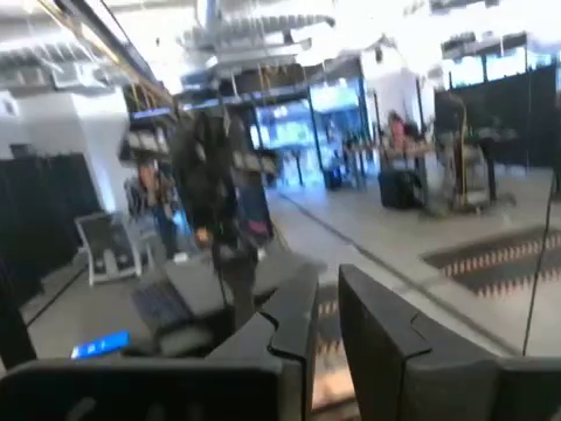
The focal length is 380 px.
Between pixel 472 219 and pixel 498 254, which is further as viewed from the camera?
pixel 472 219

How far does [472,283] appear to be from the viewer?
2.298 metres

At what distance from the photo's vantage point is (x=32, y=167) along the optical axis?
2872 millimetres

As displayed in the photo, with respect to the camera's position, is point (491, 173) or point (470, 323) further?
point (491, 173)

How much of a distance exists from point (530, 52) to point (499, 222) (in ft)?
5.795

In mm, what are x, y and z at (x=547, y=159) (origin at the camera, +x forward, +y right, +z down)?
(3619, 2639, -502)

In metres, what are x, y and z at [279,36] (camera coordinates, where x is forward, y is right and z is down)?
(4.165, -0.001, -1.897)

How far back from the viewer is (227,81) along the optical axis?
4279 millimetres

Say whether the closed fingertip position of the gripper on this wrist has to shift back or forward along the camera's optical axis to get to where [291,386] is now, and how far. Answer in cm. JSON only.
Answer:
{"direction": "back", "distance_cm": 6.4}

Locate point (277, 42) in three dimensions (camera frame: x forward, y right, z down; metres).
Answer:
(4.181, -0.027, -1.839)

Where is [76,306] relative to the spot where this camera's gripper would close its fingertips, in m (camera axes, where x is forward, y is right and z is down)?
(2.461, -1.371, 0.624)

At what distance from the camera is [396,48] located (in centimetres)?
392.8

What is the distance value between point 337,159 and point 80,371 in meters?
4.464

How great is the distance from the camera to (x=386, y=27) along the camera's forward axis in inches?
153.17

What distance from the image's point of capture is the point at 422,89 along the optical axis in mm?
3935

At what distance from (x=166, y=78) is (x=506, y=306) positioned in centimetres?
383.5

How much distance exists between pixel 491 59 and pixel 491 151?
901mm

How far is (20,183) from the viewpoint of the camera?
2765 millimetres

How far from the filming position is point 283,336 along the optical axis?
0.212 ft

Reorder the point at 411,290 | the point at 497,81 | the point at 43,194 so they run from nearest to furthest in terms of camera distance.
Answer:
the point at 411,290 < the point at 43,194 < the point at 497,81

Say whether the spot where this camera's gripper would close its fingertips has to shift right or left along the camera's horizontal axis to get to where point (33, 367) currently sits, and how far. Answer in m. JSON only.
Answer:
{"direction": "left", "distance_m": 0.038}

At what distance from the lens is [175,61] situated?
414.5 cm

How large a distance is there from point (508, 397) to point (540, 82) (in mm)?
4403

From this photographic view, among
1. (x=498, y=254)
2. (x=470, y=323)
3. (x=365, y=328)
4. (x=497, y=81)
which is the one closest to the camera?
(x=365, y=328)

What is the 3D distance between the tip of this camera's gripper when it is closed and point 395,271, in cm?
267.0

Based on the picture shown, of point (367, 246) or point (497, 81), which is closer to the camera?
point (367, 246)

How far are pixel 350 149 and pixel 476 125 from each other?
132.8cm
